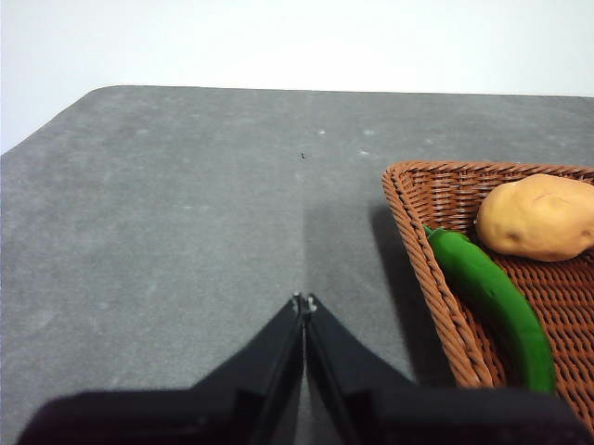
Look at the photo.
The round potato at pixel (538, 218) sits 0.296 metres from the camera.
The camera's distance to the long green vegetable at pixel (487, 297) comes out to 0.259 metres.
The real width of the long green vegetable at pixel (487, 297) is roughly 0.031 metres.
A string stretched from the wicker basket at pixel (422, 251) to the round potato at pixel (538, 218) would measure 0.103 metres.
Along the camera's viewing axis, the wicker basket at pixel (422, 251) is 0.255 metres out.
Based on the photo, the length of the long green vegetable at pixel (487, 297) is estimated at 0.125 metres.
